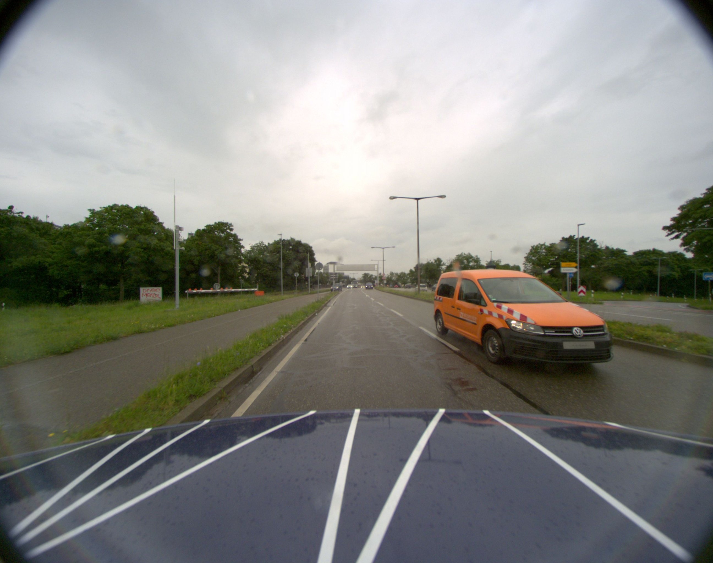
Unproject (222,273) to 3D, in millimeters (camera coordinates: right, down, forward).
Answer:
(-24478, -2028, 45452)

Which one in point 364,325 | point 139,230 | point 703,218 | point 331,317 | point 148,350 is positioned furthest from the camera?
point 139,230

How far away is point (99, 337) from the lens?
6972mm

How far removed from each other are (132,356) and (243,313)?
7.66 metres

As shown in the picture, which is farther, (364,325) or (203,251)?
(203,251)

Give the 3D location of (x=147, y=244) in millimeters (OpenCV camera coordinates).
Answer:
(-25339, -4739, 30083)

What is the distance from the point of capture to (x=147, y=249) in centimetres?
3212

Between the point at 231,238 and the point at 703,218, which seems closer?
the point at 703,218

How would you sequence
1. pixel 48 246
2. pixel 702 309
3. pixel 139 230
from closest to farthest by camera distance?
pixel 702 309 < pixel 139 230 < pixel 48 246

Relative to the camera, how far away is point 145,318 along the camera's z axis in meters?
12.2

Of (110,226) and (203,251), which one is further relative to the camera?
(203,251)

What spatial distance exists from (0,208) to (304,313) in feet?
142

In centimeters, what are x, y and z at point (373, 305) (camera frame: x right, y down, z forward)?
(118, 158, 1832)

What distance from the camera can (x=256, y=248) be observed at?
5744 cm

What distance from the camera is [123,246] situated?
99.0 ft

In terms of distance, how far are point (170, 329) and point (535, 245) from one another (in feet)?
240

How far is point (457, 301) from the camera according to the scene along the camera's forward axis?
25.6 ft

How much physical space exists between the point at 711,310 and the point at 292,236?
2339 inches

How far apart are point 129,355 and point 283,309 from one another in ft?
31.9

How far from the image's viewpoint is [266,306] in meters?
17.0

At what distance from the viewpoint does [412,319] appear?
34.4 feet

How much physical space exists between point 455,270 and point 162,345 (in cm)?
7560

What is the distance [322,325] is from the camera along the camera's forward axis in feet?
34.0
